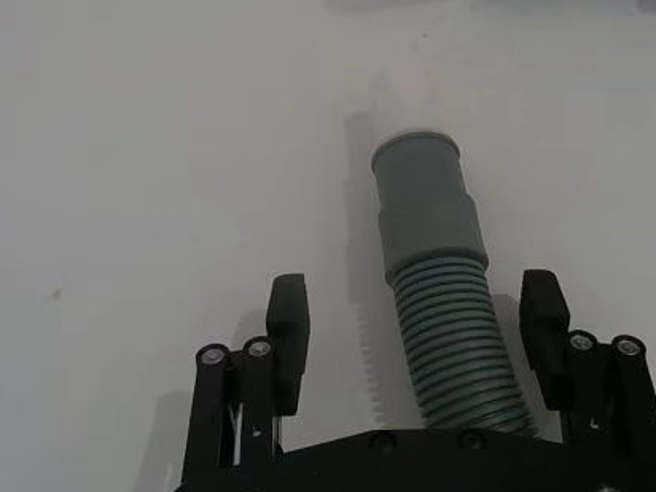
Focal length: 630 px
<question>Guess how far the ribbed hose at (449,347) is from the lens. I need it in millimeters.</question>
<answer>Approximately 156 mm.</answer>
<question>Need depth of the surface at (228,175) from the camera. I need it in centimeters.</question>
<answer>The depth is 22 cm.</answer>
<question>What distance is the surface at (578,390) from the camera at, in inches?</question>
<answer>Roughly 5 in.</answer>
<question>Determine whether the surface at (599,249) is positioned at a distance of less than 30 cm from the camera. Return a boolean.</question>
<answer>true</answer>
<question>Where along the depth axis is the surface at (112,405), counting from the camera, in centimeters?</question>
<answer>The surface at (112,405) sits about 20 cm away.</answer>
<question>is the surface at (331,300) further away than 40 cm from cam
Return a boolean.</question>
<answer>false</answer>
